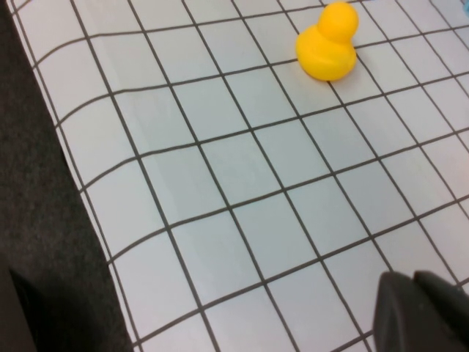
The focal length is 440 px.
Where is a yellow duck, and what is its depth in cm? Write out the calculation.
Position in the image: (326, 54)
Endpoints: (297, 39), (351, 42)
Size in pixels = √((351 − 297)² + (42 − 39)²) = 54 px
Physical size ≈ 3.9 cm
Depth = focal length × physical size / size in pixels = 440 × 3.9 / 54 = 31.8 cm
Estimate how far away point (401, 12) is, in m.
0.39
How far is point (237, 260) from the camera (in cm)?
24.3
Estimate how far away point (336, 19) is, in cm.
30.6
